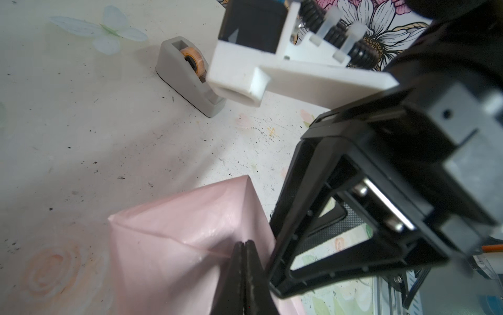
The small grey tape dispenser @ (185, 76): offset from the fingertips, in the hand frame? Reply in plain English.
To land the fingertips on the small grey tape dispenser @ (185, 76), translate the gripper 3.4 in to the left, 2.5 in up and 8.9 in forward.
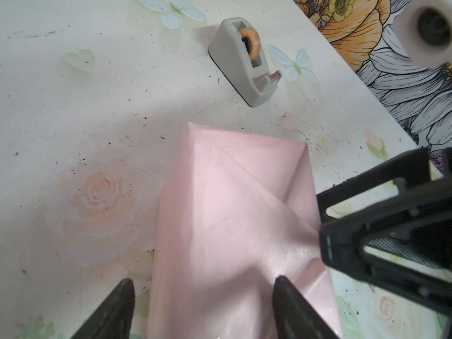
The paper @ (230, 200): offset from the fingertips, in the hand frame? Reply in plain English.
To land the fingertips on the paper @ (230, 200), translate the gripper 0.6 in to the right, 1.0 in up and 1.1 in forward.
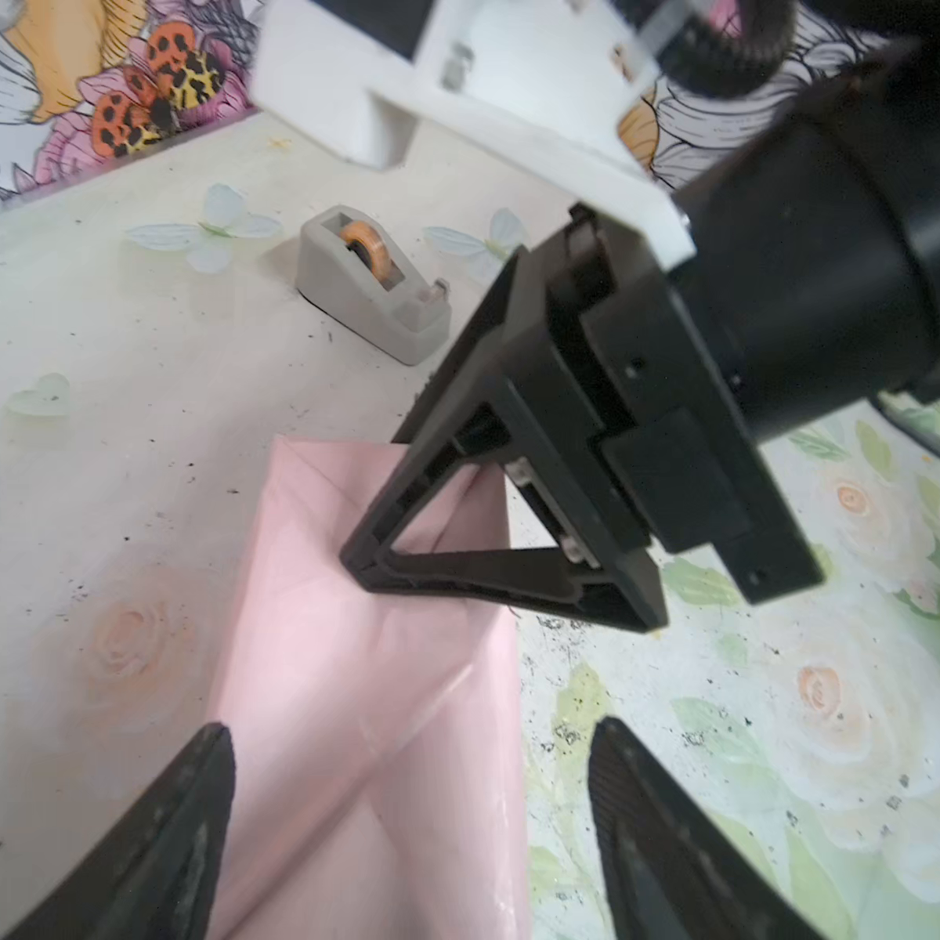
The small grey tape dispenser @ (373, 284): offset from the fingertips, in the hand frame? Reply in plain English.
To land the fingertips on the small grey tape dispenser @ (373, 284), translate the gripper 0.9 in to the left, 0.8 in up and 12.5 in forward.
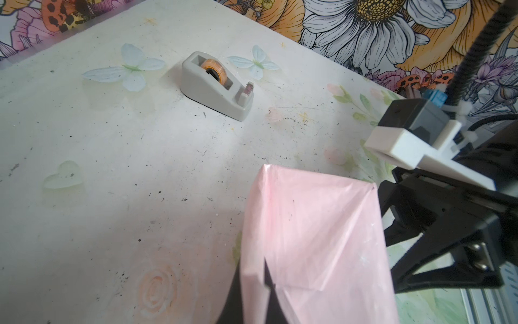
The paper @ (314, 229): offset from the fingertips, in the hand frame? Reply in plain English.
To land the fingertips on the paper @ (314, 229), translate the gripper 1.4 in to the right, 0.2 in up and 0.5 in forward.
